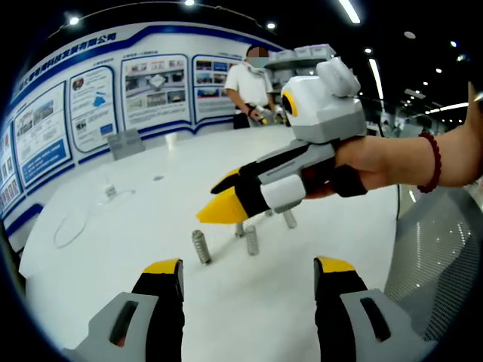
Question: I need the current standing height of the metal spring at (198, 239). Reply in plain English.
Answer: In this pose, the height of the metal spring at (198, 239) is 2.2in.

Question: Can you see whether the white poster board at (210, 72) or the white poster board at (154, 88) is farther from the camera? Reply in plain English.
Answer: Between the white poster board at (210, 72) and the white poster board at (154, 88), the more distant from the lens is the white poster board at (210, 72).

